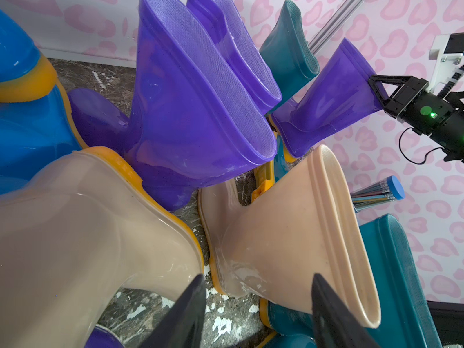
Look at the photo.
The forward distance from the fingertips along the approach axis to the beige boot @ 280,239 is 11 cm.
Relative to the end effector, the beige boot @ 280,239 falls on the right.
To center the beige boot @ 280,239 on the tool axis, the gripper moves 3 cm to the right and 8 cm down.
